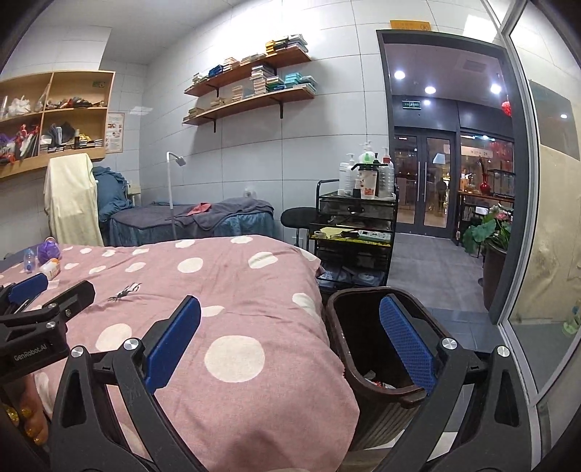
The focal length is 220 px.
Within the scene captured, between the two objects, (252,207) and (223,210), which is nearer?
(223,210)

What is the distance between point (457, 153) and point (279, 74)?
369.3 cm

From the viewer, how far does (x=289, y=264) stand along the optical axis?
0.50 m

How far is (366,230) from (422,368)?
2.650ft

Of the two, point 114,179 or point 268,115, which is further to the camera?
point 114,179

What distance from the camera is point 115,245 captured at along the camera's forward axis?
162.9 cm

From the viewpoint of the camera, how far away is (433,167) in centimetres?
348.2

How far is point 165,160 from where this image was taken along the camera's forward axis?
2.18 metres

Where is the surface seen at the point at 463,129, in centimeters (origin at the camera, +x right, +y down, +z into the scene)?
(330.6, -202.2, 295.1)

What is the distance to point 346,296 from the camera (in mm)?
482

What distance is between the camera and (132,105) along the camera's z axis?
7.183ft

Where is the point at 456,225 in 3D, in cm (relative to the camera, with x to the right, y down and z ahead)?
(310.3, -17.9, 334.8)

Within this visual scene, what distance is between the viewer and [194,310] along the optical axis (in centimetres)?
10.5

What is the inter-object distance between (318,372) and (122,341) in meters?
0.27

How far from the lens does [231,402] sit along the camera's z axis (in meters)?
0.16

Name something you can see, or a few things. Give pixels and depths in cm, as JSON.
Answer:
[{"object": "dark brown plastic waste bin", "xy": [378, 349], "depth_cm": 50.7}]

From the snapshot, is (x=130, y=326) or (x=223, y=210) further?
(x=223, y=210)

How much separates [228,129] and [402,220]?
3628 millimetres
